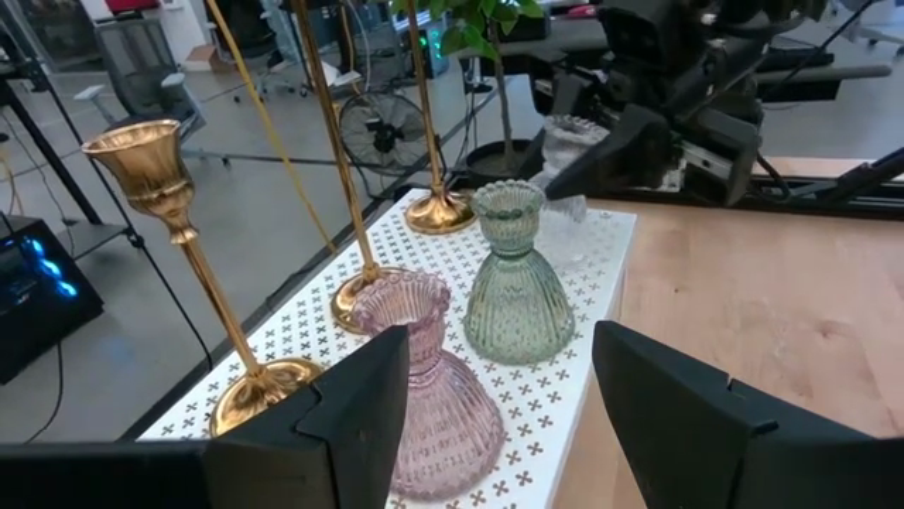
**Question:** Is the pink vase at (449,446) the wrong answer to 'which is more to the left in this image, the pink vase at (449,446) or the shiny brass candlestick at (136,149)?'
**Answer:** yes

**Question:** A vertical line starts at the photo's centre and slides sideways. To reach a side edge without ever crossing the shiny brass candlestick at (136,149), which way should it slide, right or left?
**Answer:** right

